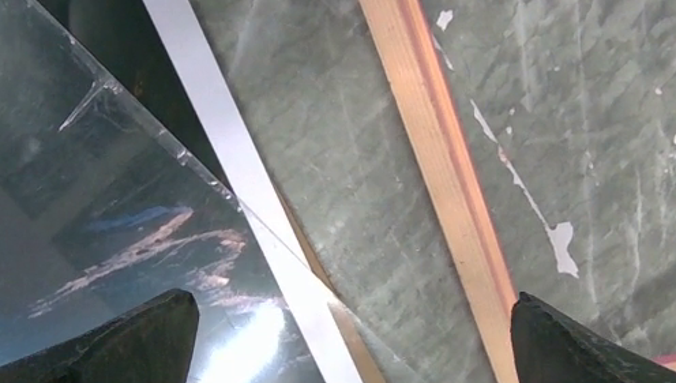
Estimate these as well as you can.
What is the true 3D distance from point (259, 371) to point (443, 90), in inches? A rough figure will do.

That's roughly 6 in.

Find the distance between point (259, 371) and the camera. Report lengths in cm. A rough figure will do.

About 28 cm.

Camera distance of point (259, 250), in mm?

Point (259, 250) sits about 270 mm away.

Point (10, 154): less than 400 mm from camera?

Yes.

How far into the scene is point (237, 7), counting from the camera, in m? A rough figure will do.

Somewhere near 0.25 m.

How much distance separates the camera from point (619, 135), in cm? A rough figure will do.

Somewhere near 29 cm.

